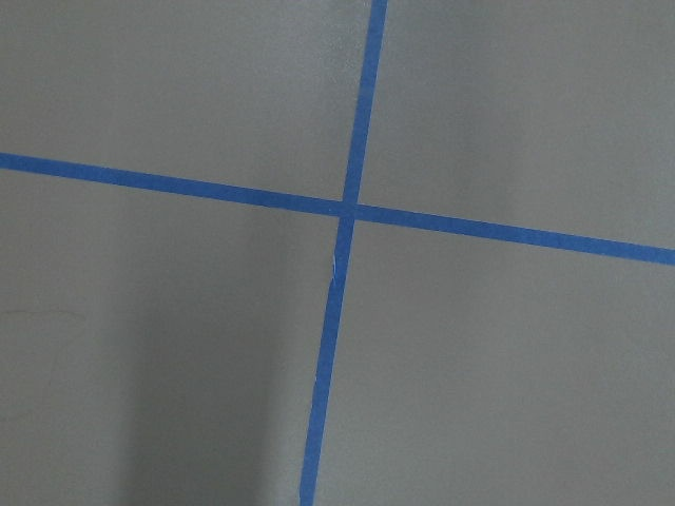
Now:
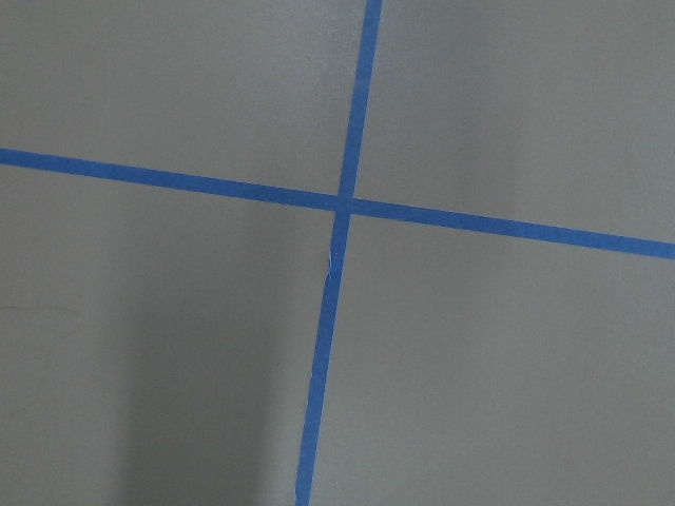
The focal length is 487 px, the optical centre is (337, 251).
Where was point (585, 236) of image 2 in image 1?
[587, 242]
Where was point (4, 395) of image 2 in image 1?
[12, 398]
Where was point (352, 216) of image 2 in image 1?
[356, 222]
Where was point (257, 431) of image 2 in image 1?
[262, 434]
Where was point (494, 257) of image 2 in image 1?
[496, 263]
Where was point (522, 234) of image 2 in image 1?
[524, 240]
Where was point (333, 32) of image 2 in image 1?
[338, 40]
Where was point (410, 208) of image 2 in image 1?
[414, 214]
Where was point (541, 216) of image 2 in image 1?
[543, 222]
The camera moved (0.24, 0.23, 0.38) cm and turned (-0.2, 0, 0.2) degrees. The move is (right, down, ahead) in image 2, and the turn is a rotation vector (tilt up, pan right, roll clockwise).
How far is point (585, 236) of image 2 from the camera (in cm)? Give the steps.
Match in image 1: (587, 242)
Lens distortion: small
With the camera's turn undone = (587, 242) rotated by (0.2, 0, -0.2) degrees = (587, 239)
Shift in y = 239 - 236 = 3 px, too small to triangulate
Estimated depth ~ 32.1 cm
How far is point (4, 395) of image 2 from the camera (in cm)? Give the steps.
Match in image 1: (12, 398)
Lens distortion: small
With the camera's turn undone = (12, 398) rotated by (0.2, 0, -0.2) degrees = (13, 397)
Shift in x = 13 - 4 = 9 px, too small to triangulate
Estimated depth ~ 30.7 cm
